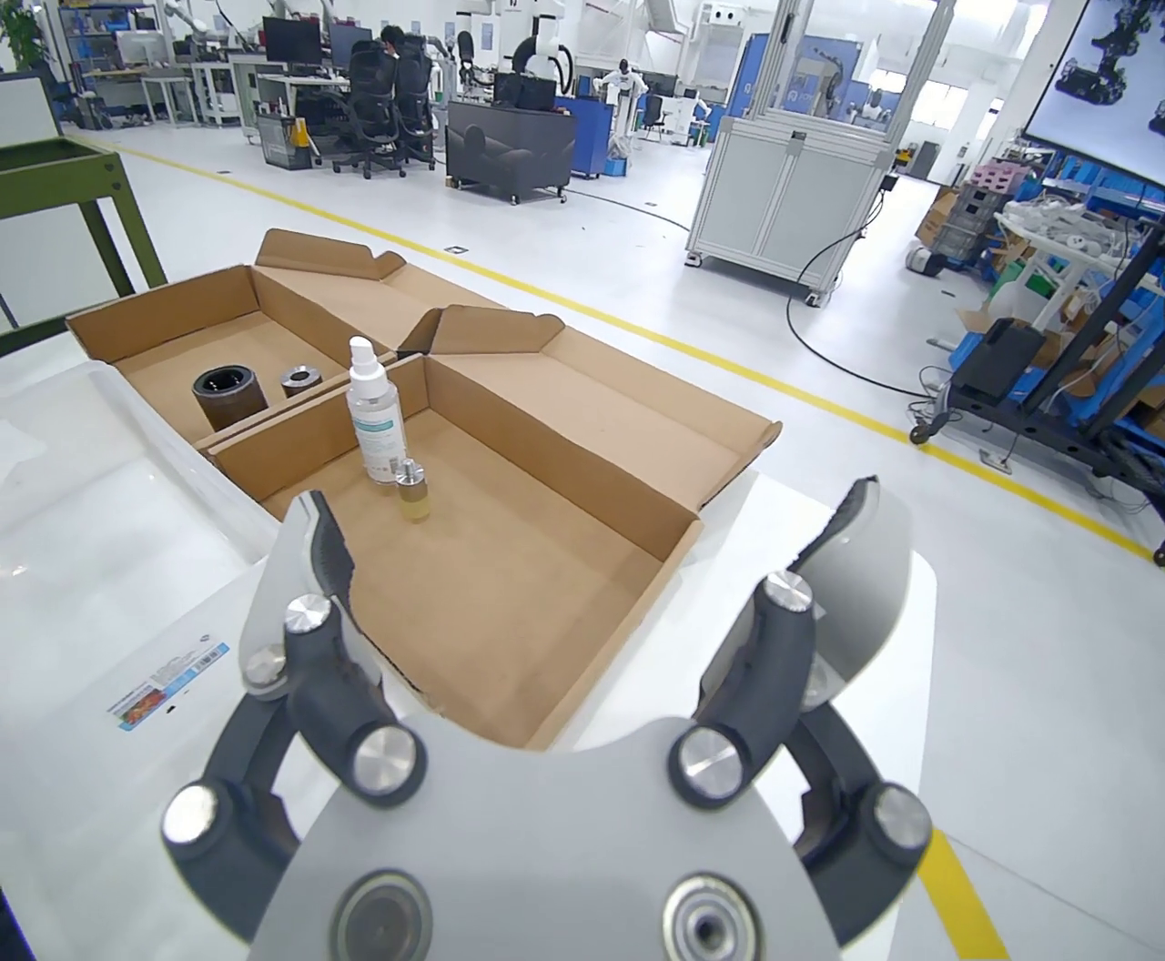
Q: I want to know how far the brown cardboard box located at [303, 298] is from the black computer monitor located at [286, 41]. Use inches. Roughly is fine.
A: 185
